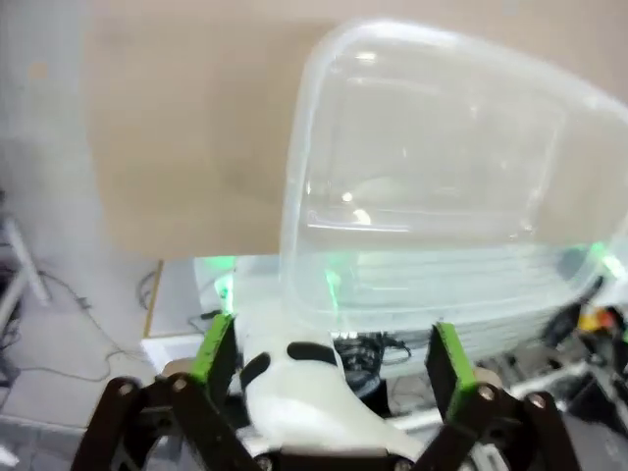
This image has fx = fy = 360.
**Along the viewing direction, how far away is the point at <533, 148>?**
33.7 cm

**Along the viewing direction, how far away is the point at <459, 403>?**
9.2 cm

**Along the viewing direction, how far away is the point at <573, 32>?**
26.9 cm

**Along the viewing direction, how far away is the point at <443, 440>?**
7.6 cm

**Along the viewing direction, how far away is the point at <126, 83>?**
21.9 cm

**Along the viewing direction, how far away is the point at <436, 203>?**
35.2 cm

